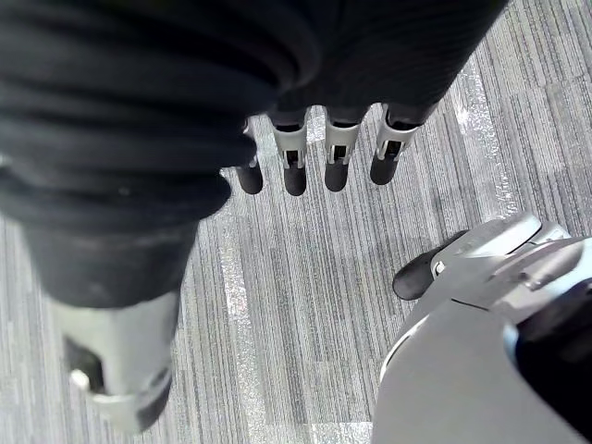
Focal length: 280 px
Query: Estimate the true distance between point (x=499, y=282) and point (x=392, y=169). [centimetres] Roughly is fine. Say it as you would aloud.
Result: Nine centimetres
Query: Please tell me whether point (x=333, y=180) or point (x=298, y=147) is farther from the camera.
Result: Point (x=333, y=180)
Query: depth from camera for point (x=384, y=320)
[centimetres] Roughly is fine. Say it as you would aloud.
Result: Fifty-nine centimetres
Query: How far off is point (x=126, y=190) from whoever took this picture (centimetres)? Roughly is fine. Say it as you would aloud.
Result: Five centimetres
Query: Point (x=567, y=154) or point (x=392, y=169): which one is farther away from the camera?
Result: Point (x=567, y=154)
